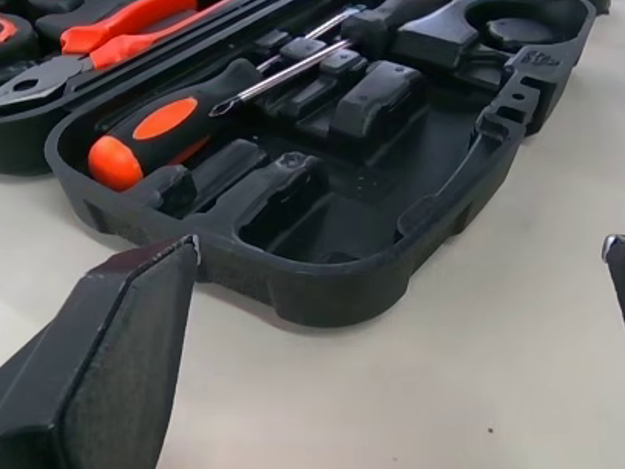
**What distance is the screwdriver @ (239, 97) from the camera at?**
0.252 m

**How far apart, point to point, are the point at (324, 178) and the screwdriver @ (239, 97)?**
0.056 m

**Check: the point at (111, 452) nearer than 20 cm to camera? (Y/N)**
Y

